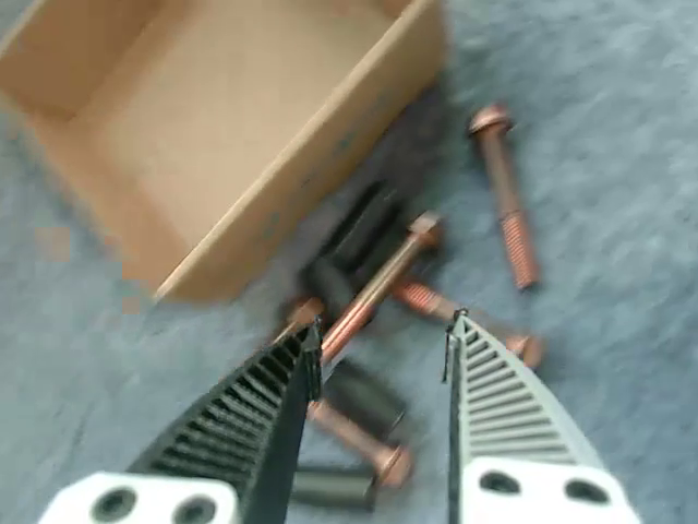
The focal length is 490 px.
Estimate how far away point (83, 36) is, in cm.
25.6
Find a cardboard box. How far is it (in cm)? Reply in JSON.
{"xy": [200, 122], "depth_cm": 26.0}
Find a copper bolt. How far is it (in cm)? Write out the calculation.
Location: (491, 122)
Opposite edges: (484, 108), (536, 280)
Span in the image = √((536 − 484)² + (280 − 108)²) = 180 px
Real span ≈ 7.5 cm
Distance = focal length × real span / span in the image = 490 × 7.5 / 180 = 20.4 cm
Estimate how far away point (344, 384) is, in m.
0.207
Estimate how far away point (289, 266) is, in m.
0.237
